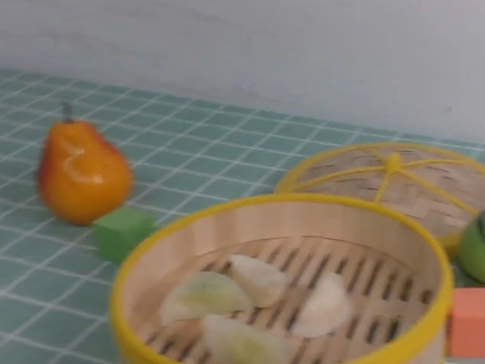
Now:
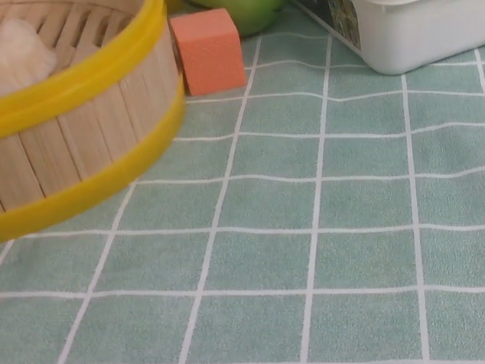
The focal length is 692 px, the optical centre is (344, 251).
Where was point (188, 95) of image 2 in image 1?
[447, 356]
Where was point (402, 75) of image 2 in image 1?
out of view
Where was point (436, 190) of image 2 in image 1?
out of view
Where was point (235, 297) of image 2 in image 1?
out of view
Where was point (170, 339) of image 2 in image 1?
out of view
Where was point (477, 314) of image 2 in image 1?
out of view
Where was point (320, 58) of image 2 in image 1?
out of view
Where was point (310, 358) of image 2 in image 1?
out of view
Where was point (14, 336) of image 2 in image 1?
out of view
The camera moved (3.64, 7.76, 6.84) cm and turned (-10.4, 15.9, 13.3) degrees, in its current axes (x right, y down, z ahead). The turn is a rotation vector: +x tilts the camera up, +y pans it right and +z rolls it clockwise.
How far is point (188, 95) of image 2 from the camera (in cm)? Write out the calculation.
Same point in image 1: (447, 356)
Lens distortion: small
Without the rotation = (447, 356) rotated by (10.4, -15.9, -13.3) degrees = (261, 226)
Disparity in y = 226 - 95 = 131 px
Pixels from centre = 226 - 251 = -25 px
Depth = (focal length × move down - pixels from centre × move ahead) / disparity = (692 × 7.76 - (-25) × 6.84) / 131 = (5369.92 - (-171)) / 131 = 5540.92 / 131 = 42.3 cm
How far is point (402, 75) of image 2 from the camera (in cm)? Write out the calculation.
Same point in image 1: out of view, so can't triangulate
Depth by eye ≈ 43.2 cm
